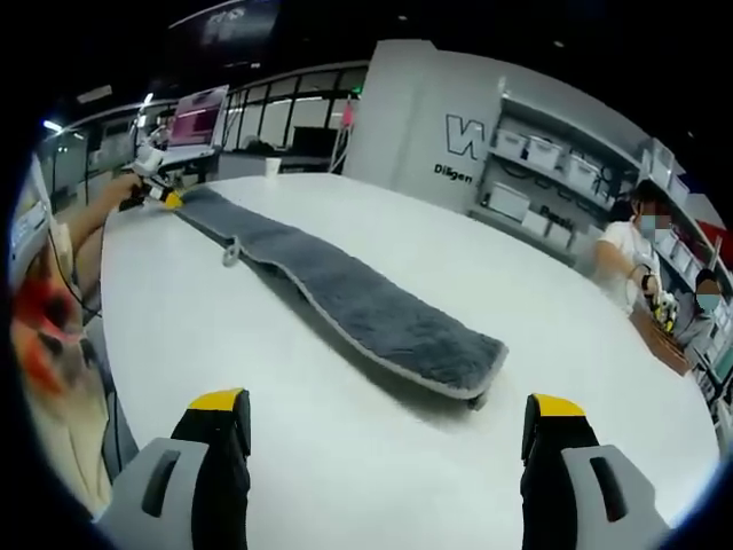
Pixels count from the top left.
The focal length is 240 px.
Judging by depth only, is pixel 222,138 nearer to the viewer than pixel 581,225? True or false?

False.

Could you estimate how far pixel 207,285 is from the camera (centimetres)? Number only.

25.1

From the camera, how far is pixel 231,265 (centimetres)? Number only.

30.2

